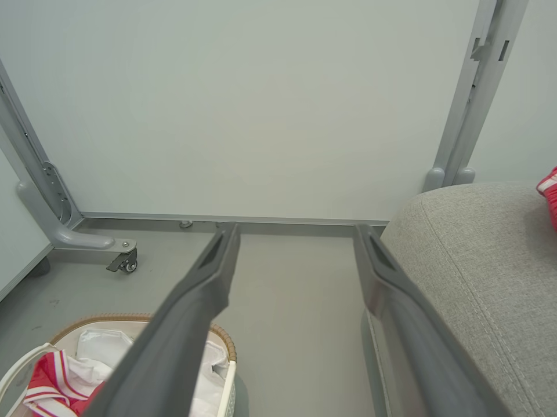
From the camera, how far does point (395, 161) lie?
646mm

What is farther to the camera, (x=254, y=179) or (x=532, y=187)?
(x=254, y=179)

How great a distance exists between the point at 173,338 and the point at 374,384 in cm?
54.4

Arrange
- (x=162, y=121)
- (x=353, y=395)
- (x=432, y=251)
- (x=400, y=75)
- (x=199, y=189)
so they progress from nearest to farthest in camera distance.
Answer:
1. (x=432, y=251)
2. (x=353, y=395)
3. (x=400, y=75)
4. (x=162, y=121)
5. (x=199, y=189)

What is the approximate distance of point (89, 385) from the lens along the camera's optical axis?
0.436 meters

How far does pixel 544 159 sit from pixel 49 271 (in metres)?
1.246

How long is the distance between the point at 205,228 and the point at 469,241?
711mm

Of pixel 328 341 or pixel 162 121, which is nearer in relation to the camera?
pixel 328 341

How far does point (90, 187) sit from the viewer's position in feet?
2.521

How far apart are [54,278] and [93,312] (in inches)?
7.50

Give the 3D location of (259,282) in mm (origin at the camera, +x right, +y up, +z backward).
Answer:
(-46, -180, -691)

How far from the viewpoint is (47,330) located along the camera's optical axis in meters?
0.608

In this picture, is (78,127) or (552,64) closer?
(552,64)

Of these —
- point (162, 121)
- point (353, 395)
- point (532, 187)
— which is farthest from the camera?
point (162, 121)

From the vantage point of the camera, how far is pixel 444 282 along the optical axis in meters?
0.285

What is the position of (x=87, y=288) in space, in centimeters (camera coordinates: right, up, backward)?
(-47.0, -19.7, -70.1)

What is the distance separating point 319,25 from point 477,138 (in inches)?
16.12

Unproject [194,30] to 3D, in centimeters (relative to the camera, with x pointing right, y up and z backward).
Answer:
(-15.9, 33.8, -53.3)

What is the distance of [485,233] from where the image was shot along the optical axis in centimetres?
29.7

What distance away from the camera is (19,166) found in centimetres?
61.7

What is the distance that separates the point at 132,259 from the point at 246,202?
0.321m

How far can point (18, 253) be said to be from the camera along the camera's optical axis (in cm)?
62.6

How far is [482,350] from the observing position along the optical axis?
224 mm
